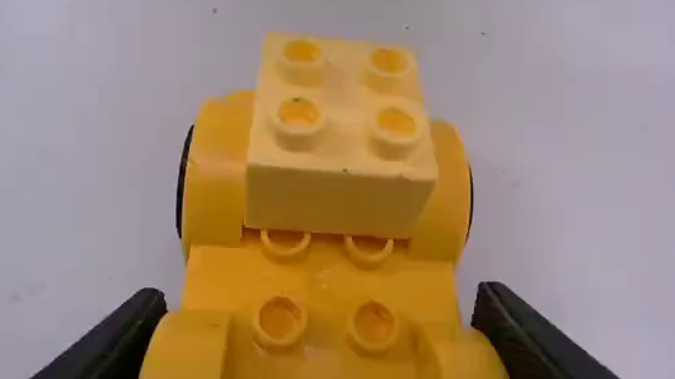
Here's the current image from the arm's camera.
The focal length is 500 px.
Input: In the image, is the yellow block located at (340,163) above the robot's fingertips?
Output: yes
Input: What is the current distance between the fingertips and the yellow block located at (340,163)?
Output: 32 mm
